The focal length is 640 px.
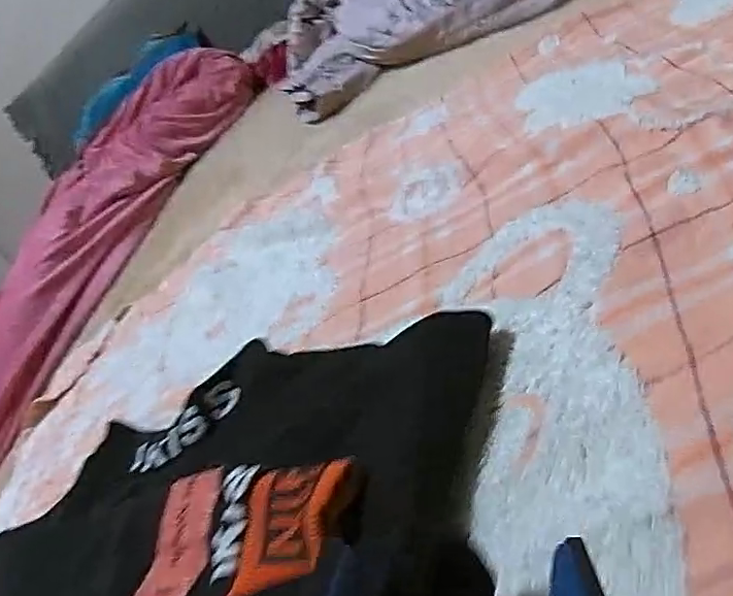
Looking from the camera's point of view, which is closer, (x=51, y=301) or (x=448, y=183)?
(x=448, y=183)

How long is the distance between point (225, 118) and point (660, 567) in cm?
159.0

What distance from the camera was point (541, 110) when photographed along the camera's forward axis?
412 millimetres

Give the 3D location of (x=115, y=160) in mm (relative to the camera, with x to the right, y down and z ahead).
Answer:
(-556, -319, 1319)

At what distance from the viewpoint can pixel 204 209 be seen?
0.928 meters

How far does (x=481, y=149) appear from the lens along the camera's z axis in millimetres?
420

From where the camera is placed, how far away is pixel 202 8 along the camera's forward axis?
1916 millimetres

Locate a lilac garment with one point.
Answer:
(427, 4)

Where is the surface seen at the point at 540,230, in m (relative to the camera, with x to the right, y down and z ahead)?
(0.082, -0.034, 0.295)

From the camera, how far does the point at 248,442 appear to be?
0.301 metres

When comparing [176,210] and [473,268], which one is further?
[176,210]

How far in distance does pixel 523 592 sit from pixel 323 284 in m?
0.276

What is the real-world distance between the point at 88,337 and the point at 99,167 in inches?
22.76

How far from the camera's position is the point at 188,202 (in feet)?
3.587

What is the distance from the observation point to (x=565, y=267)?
260 mm

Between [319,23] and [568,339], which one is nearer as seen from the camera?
[568,339]

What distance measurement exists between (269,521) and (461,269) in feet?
0.517

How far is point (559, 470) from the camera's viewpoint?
18.2 cm
